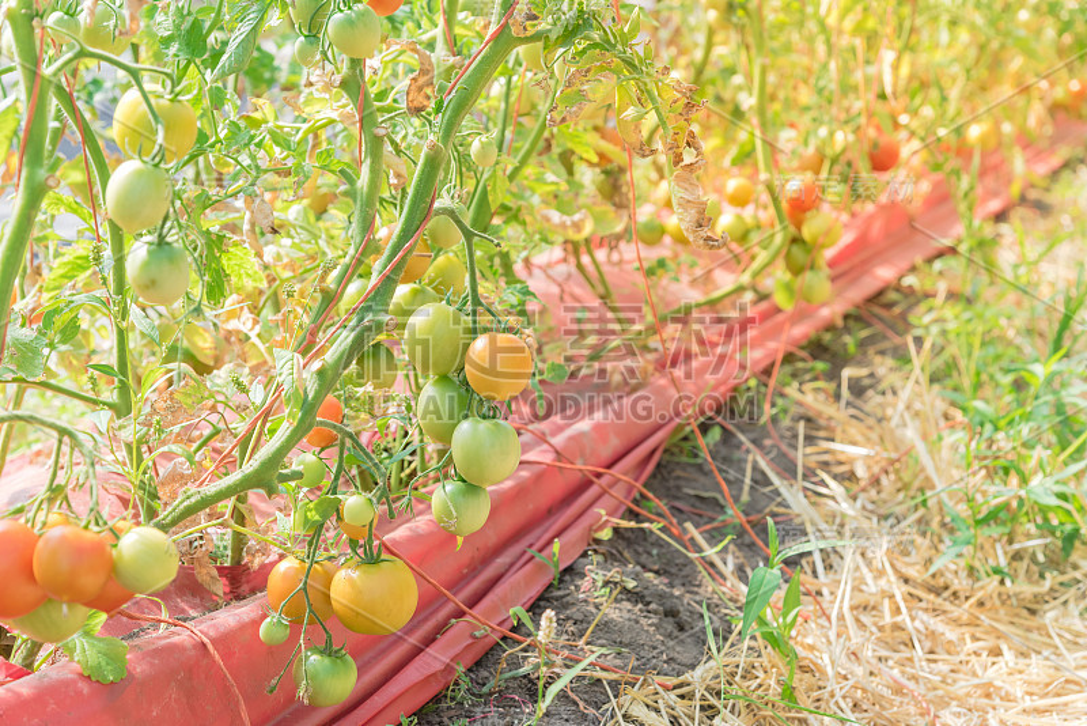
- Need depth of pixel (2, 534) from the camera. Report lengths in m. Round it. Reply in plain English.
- The camera sees pixel (2, 534) at a depth of 0.93 m.
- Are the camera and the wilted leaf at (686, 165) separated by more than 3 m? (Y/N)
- N
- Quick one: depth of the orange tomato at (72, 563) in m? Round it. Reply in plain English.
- The depth of the orange tomato at (72, 563) is 0.93 m.
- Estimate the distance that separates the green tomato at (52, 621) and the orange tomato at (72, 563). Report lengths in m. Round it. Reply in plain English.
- The estimated distance from the orange tomato at (72, 563) to the green tomato at (52, 621) is 0.07 m.
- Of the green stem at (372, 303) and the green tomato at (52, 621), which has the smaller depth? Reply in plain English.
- Between the green stem at (372, 303) and the green tomato at (52, 621), the one that comes first in depth is the green tomato.
